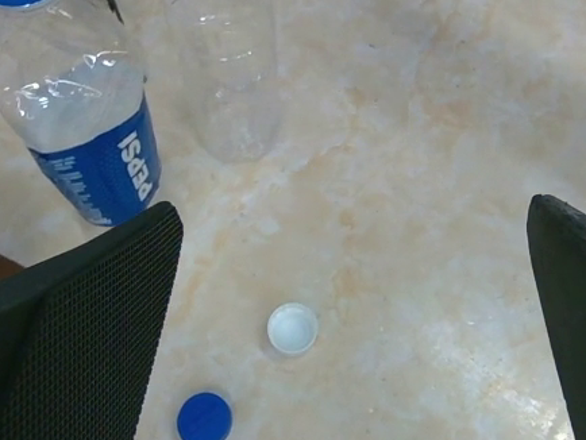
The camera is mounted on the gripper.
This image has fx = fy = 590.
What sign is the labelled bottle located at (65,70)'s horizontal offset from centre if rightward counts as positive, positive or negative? Negative
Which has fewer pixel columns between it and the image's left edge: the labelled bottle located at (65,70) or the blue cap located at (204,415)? The labelled bottle
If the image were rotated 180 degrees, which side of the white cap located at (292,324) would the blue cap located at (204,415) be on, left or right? Right
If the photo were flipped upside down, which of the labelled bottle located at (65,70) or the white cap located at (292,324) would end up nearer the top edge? The white cap
